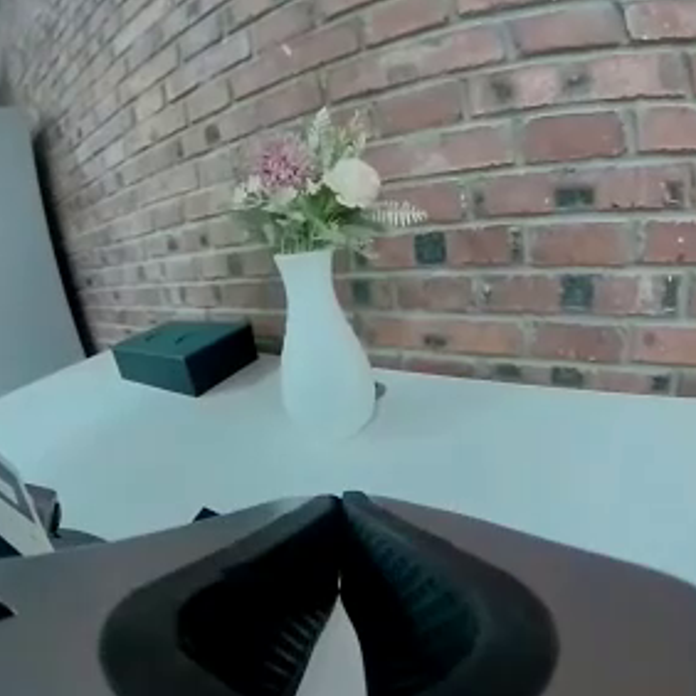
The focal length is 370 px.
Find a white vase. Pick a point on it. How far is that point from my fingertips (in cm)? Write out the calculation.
Where the fingertips would meet: at (316, 482), depth ≈ 10.7 cm
White vase: at (324, 373), depth ≈ 38.8 cm
Ahead = object depth - fingertip depth = 38.8 - 10.7 = 28.1 cm
Right of the fingertips ≈ -0.9 cm
Down from the fingertips ≈ 1.8 cm
Distance = √(ahead² + right² + down²) = √(28.1² + (-0.9)² + 1.8²) = 28.2 cm
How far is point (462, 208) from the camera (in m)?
0.446
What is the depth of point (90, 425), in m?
0.515
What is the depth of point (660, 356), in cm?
36.7
